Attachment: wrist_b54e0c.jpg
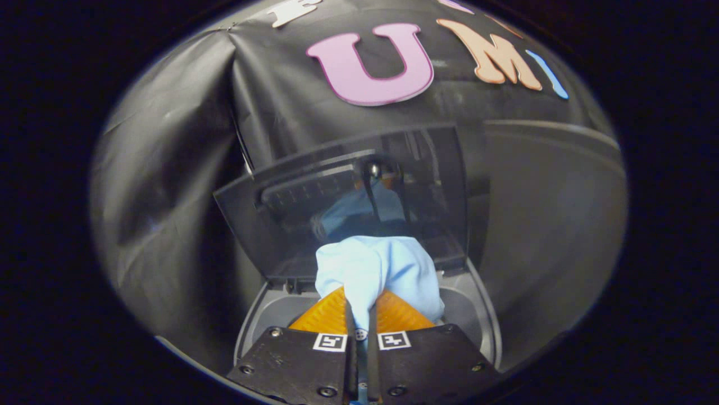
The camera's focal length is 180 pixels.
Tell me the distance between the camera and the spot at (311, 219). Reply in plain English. Somewhere near 221 mm.
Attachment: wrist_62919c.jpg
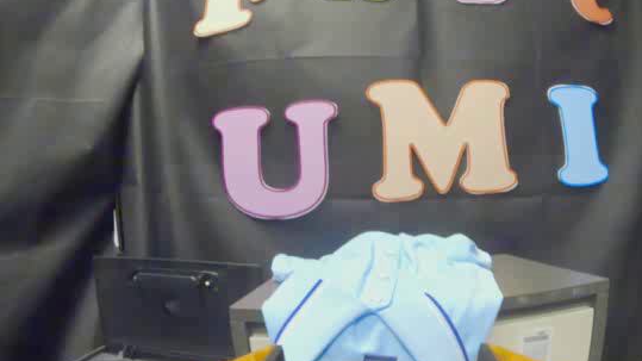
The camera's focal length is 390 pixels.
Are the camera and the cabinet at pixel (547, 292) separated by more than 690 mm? no
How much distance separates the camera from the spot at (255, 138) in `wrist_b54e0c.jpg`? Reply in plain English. That's 348 mm.
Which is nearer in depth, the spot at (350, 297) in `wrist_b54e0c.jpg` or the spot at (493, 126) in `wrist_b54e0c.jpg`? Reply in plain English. The spot at (350, 297) in `wrist_b54e0c.jpg`, by the look of it.
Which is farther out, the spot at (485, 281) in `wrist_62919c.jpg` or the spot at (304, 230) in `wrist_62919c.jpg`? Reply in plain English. Looks like the spot at (304, 230) in `wrist_62919c.jpg`.
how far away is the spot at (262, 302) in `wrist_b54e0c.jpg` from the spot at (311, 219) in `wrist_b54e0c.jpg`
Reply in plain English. Best guess: 196 mm.
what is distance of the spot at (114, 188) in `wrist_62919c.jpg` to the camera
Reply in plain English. Looks like 862 mm.
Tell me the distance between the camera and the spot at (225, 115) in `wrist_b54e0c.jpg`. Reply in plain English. Close to 301 mm.
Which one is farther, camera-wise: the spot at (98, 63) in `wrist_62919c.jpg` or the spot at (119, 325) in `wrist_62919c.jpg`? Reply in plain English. It's the spot at (98, 63) in `wrist_62919c.jpg`.
